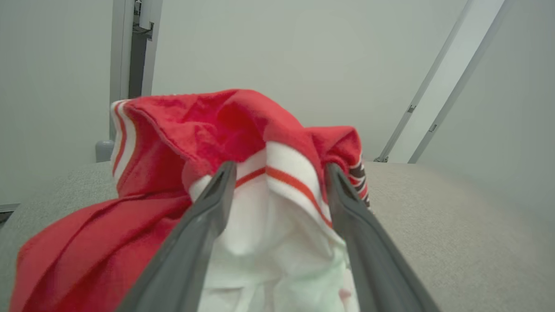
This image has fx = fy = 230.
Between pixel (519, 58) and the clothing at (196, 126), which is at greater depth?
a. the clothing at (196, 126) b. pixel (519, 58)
b. pixel (519, 58)
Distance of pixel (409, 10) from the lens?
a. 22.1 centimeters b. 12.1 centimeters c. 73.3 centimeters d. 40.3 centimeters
c. 73.3 centimeters
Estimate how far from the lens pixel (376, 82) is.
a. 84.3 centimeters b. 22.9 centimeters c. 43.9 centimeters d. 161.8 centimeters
a. 84.3 centimeters
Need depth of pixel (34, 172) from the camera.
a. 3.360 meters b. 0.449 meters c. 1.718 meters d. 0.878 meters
b. 0.449 meters
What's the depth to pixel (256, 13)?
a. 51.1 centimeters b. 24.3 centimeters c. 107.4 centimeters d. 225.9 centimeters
a. 51.1 centimeters
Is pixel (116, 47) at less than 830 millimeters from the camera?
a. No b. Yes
b. Yes
